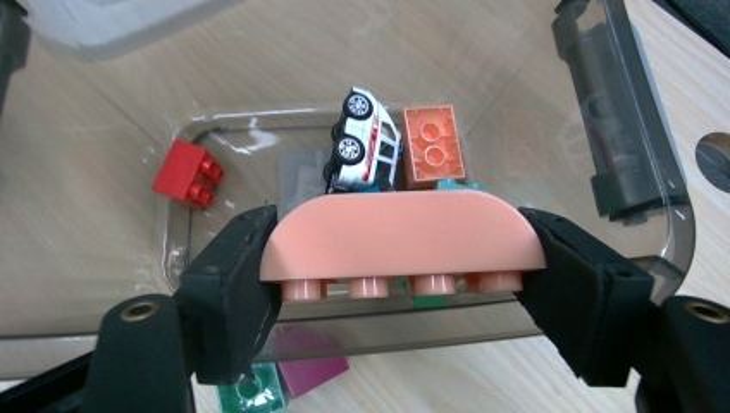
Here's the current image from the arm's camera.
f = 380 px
1. Turn this photo 90° to the right: does the white toy car end up above or below the red brick at pixel 188,172?
Below.
2. To move the view from the white toy car over to the red brick at pixel 188,172, should the camera pan right or left?
Left.
3. Suppose the peach curved brick at pixel 400,231 and the orange brick at pixel 434,147 were shifted, keeping their distances from the camera, so it looked straight through both. Which would be in front, the orange brick at pixel 434,147 or the peach curved brick at pixel 400,231?
The peach curved brick.
4. Looking from the bottom of the picture upward, is the peach curved brick at pixel 400,231 seen earlier than the white toy car?
Yes.
